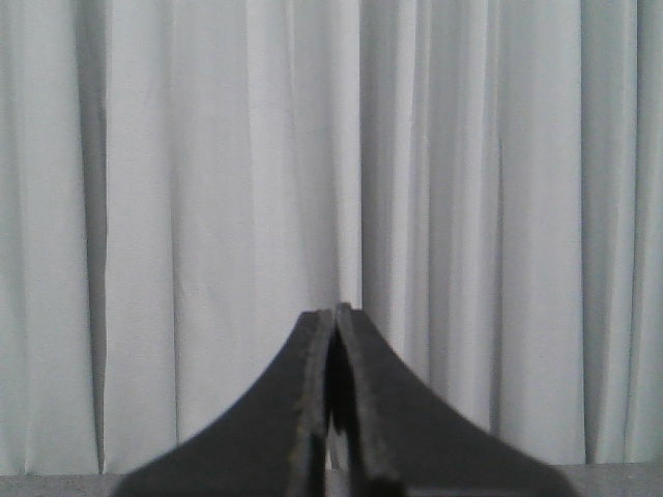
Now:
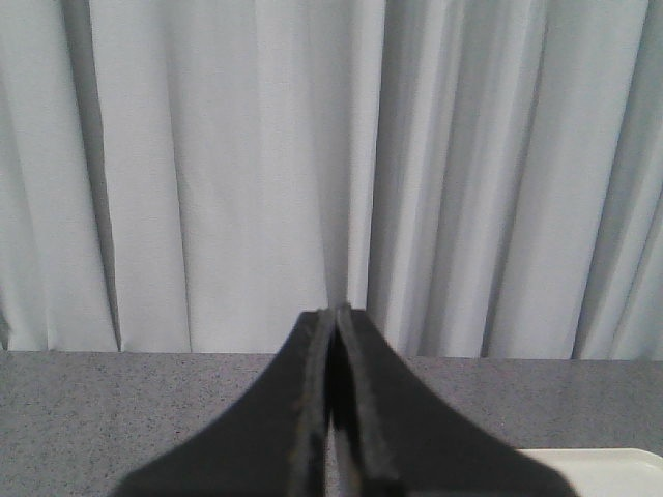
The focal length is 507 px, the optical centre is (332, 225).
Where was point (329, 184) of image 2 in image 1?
[320, 283]
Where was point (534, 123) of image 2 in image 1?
[502, 222]
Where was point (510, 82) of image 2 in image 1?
[474, 183]
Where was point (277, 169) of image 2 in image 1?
[269, 268]
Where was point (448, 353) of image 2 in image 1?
hidden
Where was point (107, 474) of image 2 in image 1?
out of view
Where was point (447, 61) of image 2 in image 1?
[417, 169]
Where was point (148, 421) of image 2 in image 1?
out of view
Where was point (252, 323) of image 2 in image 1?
hidden
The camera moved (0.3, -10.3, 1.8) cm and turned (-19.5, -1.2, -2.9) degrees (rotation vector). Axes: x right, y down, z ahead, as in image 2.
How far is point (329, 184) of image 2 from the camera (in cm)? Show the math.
In image 1: (320, 283)
Lens distortion: small
Without the rotation = (320, 283) rotated by (19.5, 1.2, 2.9) degrees = (332, 108)
Parallax in y = 108 − 184 = -76 px
Pixels from centre = 108 − 225 = -117 px
Depth = (focal length × move down − pixels from centre × move ahead) ÷ parallax = (507 × (-10.3) − (-117) × 1.8) ÷ (-76) = (-5222.1 − (-210.6)) ÷ (-76) = -5011.5 ÷ (-76) = 65.9 cm
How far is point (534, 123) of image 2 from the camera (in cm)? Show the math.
In image 1: (502, 222)
Lens distortion: small
Without the rotation = (502, 222) rotated by (19.5, 1.2, 2.9) degrees = (529, 51)
Parallax in y = 51 − 123 = -72 px
Pixels from centre = 51 − 225 = -174 px
Depth = (focal length × move down − pixels from centre × move ahead) ÷ parallax = (507 × (-10.3) − (-174) × 1.8) ÷ (-72) = (-5222.1 − (-313.2)) ÷ (-72) = -4908.9 ÷ (-72) = 68.2 cm
